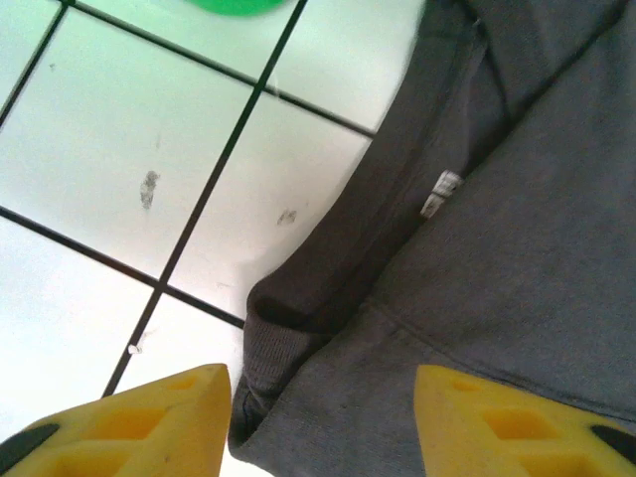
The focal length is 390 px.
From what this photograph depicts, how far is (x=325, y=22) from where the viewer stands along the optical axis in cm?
18.3

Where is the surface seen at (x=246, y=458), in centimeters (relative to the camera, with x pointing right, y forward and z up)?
(-2.8, 15.6, -8.7)

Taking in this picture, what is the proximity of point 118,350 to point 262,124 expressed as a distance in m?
0.117

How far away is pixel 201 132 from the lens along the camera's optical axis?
6.97 inches

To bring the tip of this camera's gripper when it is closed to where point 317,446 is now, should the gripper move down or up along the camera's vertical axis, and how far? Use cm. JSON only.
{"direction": "down", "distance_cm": 4.8}

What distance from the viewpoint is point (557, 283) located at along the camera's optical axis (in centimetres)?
16.9

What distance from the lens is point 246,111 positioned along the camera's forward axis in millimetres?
178

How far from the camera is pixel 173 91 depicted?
0.586ft

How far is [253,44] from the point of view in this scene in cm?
18.1

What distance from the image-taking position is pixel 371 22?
0.601 ft

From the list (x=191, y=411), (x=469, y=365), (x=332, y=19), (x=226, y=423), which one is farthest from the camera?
(x=332, y=19)

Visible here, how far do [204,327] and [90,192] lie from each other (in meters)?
0.079

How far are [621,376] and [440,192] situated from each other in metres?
0.109

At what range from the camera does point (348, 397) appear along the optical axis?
0.157m

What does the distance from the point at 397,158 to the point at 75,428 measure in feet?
0.496

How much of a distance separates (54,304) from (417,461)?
0.168 metres

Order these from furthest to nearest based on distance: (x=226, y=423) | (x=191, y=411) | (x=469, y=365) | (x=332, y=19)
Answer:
(x=332, y=19) > (x=469, y=365) > (x=226, y=423) > (x=191, y=411)

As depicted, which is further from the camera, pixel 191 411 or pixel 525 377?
pixel 525 377

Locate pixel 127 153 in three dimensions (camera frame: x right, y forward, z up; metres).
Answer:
(-0.085, 0.176, 0.039)

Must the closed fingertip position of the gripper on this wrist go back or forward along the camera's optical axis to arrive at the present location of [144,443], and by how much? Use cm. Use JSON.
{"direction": "back", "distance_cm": 3.4}

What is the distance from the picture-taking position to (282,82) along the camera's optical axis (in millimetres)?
180

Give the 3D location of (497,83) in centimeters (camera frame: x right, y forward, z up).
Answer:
(8.4, 18.1, 7.3)

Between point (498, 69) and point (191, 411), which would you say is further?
point (498, 69)

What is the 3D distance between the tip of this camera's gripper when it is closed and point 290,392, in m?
0.068

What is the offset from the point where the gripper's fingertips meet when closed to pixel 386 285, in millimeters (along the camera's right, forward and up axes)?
(28, 74, 15)

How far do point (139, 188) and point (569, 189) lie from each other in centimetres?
19.2

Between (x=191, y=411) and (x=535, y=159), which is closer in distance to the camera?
(x=191, y=411)
